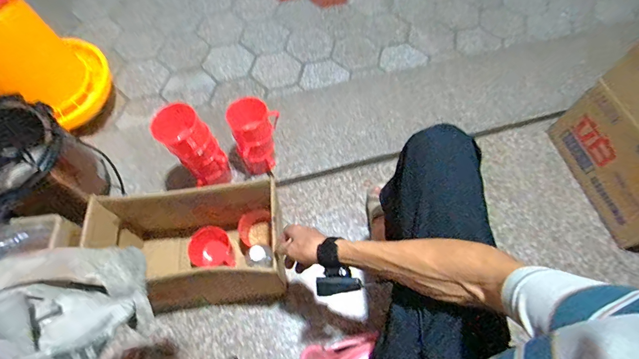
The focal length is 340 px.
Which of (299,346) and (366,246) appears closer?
(366,246)

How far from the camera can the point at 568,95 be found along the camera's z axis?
1.069m

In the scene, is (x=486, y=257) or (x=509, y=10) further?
(x=509, y=10)

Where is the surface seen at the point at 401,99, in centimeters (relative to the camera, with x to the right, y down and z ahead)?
(25.4, -24.7, 105.8)

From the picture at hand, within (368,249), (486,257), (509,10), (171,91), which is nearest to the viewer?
(486,257)

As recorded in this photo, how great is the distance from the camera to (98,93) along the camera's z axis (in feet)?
3.409

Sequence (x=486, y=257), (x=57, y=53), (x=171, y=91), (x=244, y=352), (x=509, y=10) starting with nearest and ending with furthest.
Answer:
(x=486, y=257) < (x=244, y=352) < (x=57, y=53) < (x=171, y=91) < (x=509, y=10)

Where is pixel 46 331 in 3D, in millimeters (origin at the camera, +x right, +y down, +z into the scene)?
(-259, 144, 327)

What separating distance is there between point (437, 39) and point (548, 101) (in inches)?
17.07

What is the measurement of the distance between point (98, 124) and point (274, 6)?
746 mm

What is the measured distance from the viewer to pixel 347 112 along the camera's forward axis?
3.485 ft

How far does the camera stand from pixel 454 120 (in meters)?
1.082

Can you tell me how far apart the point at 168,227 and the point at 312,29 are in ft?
2.764

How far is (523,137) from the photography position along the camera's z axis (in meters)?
1.088

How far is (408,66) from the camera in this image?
1183 mm

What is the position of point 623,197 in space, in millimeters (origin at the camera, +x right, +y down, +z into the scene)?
(795, 47, 899)

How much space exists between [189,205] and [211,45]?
708 millimetres

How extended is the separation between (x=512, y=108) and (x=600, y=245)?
461 mm

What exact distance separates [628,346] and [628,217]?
917mm

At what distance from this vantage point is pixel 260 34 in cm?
125.9

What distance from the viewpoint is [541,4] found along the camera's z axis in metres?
1.267

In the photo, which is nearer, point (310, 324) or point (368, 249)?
point (368, 249)

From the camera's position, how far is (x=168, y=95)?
112.5 centimetres
